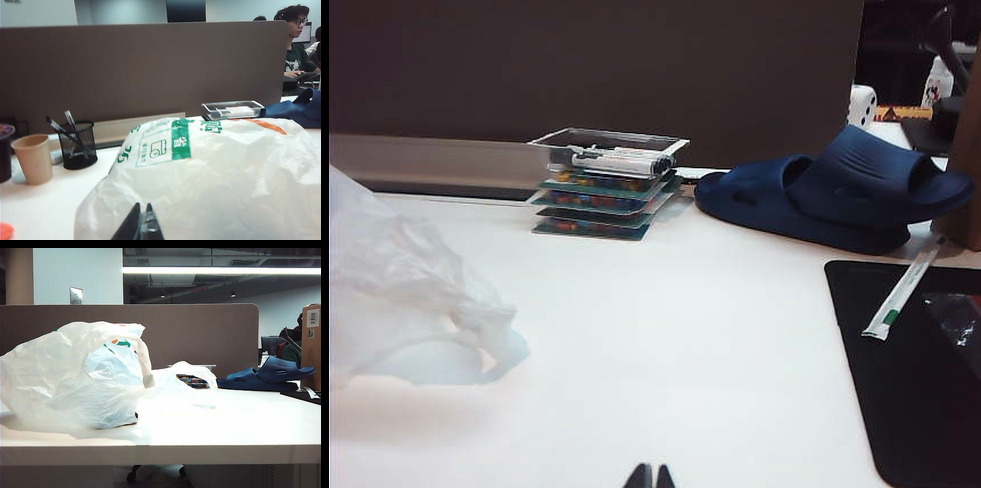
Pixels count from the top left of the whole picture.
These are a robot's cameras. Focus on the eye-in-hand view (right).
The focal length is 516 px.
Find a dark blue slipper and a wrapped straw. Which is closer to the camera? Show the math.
Dark blue slipper: at (841, 188), depth ≈ 54.6 cm
Wrapped straw: at (903, 293), depth ≈ 46.6 cm
Compare the depths: 46.6 < 54.6
Closer: wrapped straw
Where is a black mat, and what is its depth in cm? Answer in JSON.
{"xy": [921, 387], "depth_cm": 36.2}
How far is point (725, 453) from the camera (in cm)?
30.9
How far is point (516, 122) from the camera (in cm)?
76.5
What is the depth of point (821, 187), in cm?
55.8
